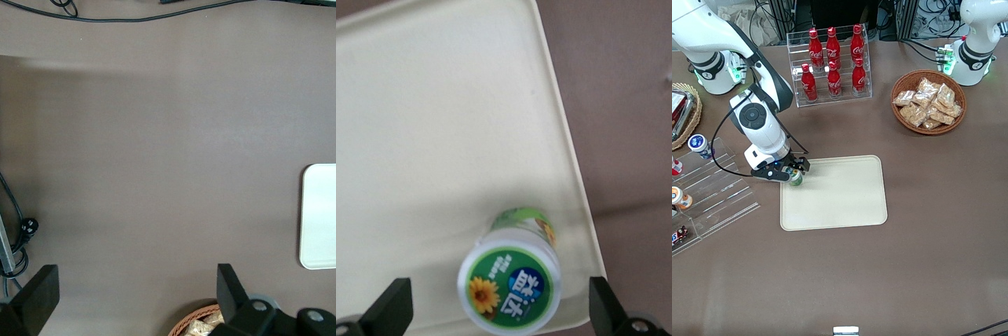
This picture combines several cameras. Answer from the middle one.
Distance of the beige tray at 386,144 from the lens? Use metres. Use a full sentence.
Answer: From the lens, the beige tray at 386,144 is about 0.245 m away.
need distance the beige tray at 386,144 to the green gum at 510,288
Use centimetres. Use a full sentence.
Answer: The real-world distance between the beige tray at 386,144 and the green gum at 510,288 is approximately 15.3 cm.
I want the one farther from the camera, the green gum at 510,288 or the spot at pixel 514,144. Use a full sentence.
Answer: Comparing the green gum at 510,288 with the spot at pixel 514,144, the object at greater depth is the spot at pixel 514,144.
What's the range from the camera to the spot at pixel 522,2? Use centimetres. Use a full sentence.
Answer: From the lens, the spot at pixel 522,2 is about 21.9 cm away.
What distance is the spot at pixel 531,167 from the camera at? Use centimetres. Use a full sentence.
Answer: The spot at pixel 531,167 is at a depth of 22.9 cm.
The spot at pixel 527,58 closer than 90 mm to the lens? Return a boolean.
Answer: False
